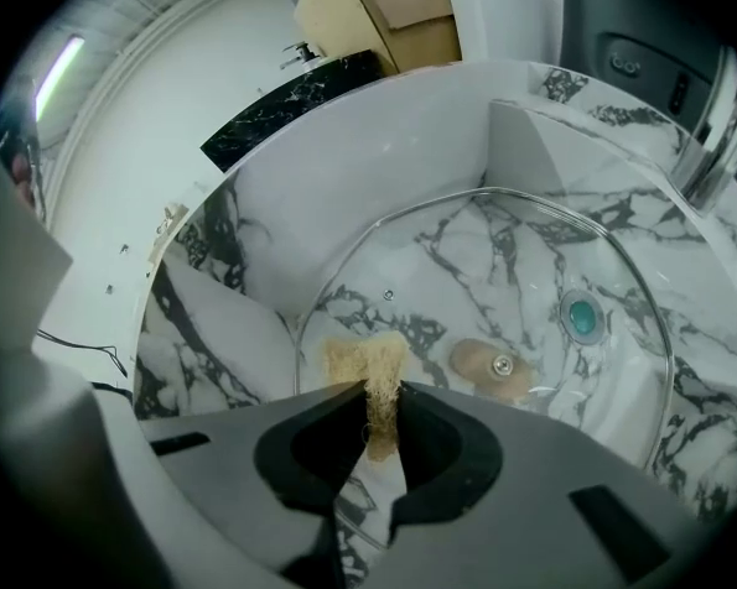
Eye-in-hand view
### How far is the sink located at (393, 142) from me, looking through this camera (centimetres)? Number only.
12.6

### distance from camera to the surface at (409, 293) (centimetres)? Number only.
19.8

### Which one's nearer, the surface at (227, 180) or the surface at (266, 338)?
surface at (227, 180)

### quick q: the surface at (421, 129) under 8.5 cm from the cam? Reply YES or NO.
NO

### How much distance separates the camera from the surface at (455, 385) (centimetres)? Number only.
14.7

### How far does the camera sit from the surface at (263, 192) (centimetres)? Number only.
11.4

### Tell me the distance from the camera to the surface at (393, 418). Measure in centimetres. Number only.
9.7

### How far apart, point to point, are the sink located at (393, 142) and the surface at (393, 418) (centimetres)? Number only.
19.8

